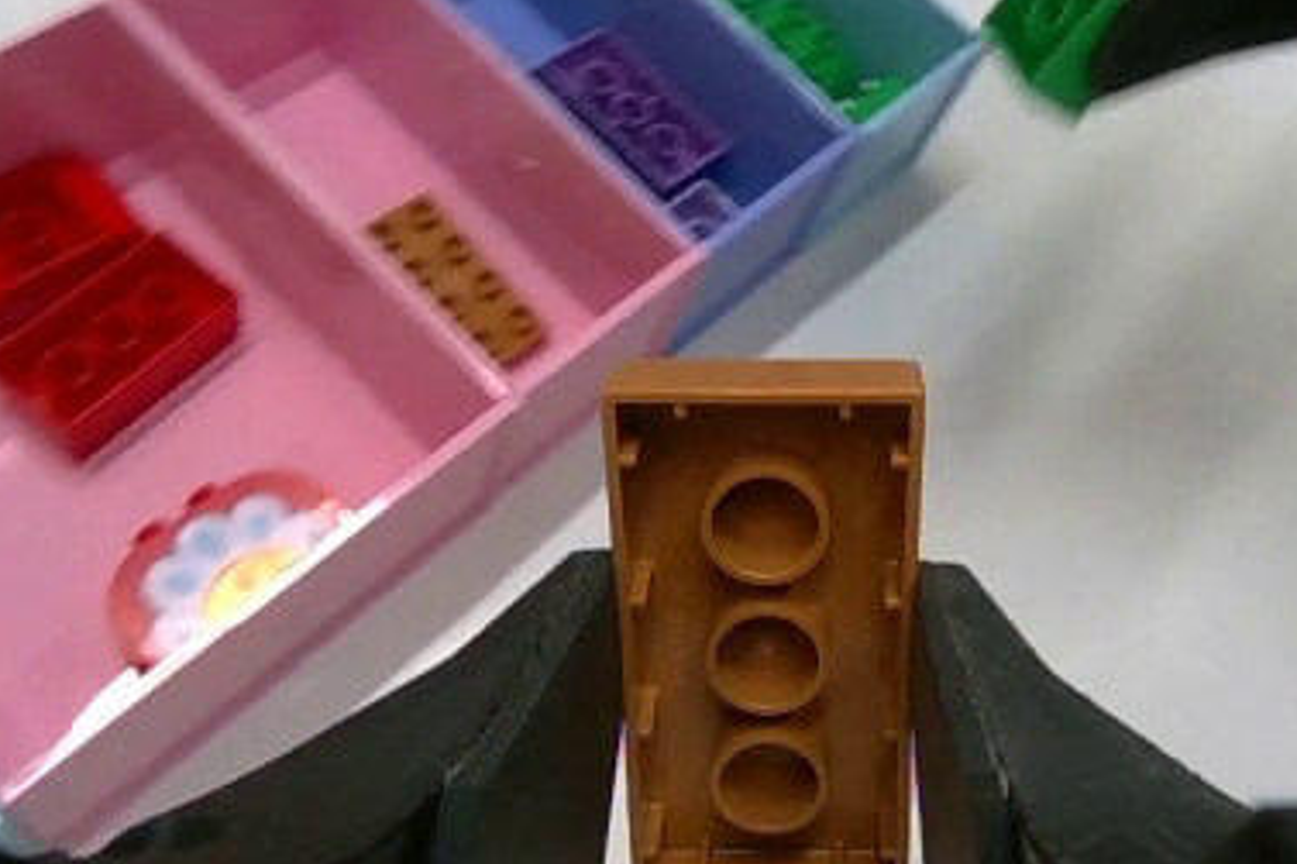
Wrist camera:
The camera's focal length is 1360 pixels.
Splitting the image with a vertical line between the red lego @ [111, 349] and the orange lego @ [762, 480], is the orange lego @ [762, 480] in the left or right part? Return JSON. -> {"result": "right"}
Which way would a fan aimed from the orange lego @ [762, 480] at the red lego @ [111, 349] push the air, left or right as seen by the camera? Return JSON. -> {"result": "left"}
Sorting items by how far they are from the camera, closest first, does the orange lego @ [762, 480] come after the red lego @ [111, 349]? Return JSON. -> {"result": "no"}
